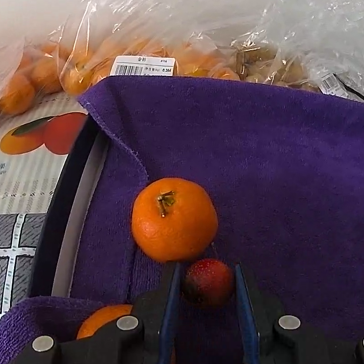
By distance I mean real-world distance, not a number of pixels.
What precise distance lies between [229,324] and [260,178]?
9.7 centimetres

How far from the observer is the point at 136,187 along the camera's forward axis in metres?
0.156

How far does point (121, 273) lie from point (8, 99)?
7.80 inches

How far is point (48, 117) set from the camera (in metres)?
0.228

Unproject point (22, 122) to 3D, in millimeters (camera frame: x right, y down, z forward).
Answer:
(-146, -56, 223)

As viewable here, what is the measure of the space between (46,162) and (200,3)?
0.201 metres

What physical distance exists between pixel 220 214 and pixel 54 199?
91 mm

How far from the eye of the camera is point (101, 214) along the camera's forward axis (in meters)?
0.149

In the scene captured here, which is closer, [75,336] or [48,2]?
[75,336]

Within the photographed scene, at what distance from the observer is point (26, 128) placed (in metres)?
0.217

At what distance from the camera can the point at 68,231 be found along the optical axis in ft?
0.446

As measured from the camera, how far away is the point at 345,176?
0.185 meters

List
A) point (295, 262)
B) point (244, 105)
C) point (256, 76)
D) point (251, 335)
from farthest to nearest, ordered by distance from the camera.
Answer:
1. point (256, 76)
2. point (244, 105)
3. point (295, 262)
4. point (251, 335)

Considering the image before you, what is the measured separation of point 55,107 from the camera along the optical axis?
0.786 feet

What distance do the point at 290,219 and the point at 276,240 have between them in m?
0.019

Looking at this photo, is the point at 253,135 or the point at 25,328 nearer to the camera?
the point at 25,328

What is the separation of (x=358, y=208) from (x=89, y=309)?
0.576 ft

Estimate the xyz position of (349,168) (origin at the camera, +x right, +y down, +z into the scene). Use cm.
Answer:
(13.0, -1.2, 19.0)

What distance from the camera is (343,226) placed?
0.155m

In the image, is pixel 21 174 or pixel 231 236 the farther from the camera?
pixel 21 174

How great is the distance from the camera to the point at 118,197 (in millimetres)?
154

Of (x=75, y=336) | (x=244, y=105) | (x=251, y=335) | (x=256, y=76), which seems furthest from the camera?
(x=256, y=76)

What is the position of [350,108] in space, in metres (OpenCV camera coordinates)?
(0.139, -0.064, 0.198)
